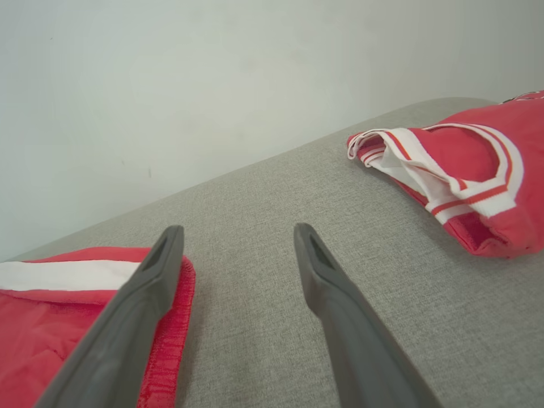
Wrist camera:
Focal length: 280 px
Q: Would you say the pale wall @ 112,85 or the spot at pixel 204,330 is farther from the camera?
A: It's the pale wall @ 112,85.
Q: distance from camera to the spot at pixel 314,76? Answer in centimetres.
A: Somewhere near 51.0 centimetres.
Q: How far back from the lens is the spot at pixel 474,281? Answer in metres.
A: Close to 0.157 metres.
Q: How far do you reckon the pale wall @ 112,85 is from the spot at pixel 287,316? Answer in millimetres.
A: 478 millimetres
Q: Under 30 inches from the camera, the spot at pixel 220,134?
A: yes
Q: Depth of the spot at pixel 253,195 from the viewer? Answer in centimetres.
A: About 29.9 centimetres from the camera.
